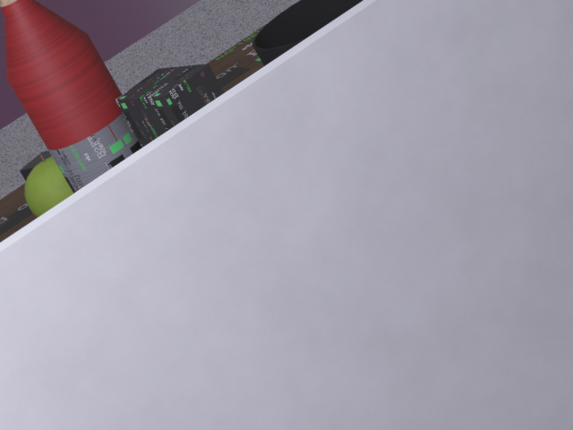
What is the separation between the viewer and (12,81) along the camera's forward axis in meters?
1.834

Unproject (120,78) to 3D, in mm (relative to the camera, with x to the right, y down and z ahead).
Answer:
(-545, -448, 6417)

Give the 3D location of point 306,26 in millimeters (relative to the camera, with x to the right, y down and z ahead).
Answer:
(22, -209, 2167)

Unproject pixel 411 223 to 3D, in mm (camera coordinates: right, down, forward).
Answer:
(97, 7, 1521)

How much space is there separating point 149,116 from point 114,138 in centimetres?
5.3

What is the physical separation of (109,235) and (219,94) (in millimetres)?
413

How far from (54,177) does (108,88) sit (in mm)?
314

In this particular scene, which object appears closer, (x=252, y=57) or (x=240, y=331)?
(x=240, y=331)

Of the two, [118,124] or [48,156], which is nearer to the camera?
[118,124]

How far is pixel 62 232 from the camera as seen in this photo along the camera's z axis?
139.8cm

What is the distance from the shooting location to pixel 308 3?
216.3cm

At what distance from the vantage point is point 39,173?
2148mm

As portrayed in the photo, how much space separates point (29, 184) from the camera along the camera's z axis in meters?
2.153

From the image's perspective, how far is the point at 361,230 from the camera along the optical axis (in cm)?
150.2

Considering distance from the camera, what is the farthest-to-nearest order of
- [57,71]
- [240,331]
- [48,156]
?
[48,156] → [57,71] → [240,331]

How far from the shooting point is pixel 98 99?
1.835 m

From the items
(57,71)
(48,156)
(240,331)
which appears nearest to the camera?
(240,331)

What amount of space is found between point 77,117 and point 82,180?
0.064m

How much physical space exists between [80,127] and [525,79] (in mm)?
477

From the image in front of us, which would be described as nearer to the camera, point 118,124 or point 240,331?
point 240,331

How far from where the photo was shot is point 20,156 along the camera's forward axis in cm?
615.0

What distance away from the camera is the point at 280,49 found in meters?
2.031

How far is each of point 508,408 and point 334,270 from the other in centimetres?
20.0
